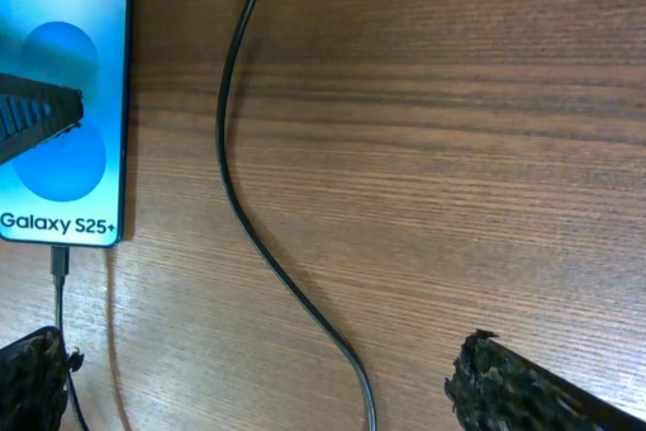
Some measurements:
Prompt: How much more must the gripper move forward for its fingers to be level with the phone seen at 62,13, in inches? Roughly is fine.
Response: 8 in

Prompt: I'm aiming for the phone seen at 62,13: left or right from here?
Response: Left

